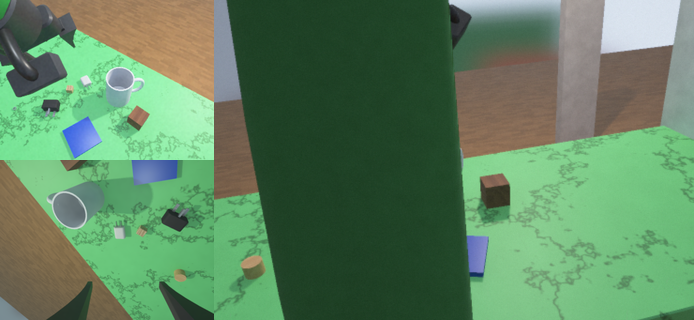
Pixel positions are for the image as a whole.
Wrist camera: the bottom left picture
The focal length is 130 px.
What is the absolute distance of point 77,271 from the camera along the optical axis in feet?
6.17

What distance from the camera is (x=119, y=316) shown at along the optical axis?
218.4 centimetres

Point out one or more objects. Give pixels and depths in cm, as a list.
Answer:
- plug [175, 218]: 27.1 cm
- cube [142, 231]: 32.4 cm
- cylinder [180, 275]: 35.7 cm
- charger [119, 231]: 34.6 cm
- mug [73, 208]: 32.9 cm

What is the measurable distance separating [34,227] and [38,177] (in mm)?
1504

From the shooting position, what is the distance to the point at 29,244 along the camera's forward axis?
1899mm

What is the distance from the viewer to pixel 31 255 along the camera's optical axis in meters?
2.03

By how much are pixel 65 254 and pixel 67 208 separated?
1.55 m

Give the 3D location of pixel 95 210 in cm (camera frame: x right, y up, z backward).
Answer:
(-2.5, 6.5, -28.9)

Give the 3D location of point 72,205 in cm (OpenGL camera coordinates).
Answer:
(-8.5, 8.7, -32.8)

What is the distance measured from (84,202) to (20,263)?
2550 mm

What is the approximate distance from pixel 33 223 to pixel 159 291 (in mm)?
1667

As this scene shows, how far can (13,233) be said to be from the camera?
6.156 ft

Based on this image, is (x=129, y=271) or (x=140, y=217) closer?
(x=140, y=217)

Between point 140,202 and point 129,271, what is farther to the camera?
point 129,271

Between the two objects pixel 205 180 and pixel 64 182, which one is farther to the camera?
pixel 64 182

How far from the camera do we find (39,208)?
1.48 meters

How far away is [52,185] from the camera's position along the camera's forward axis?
0.36 m

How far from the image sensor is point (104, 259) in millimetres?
444
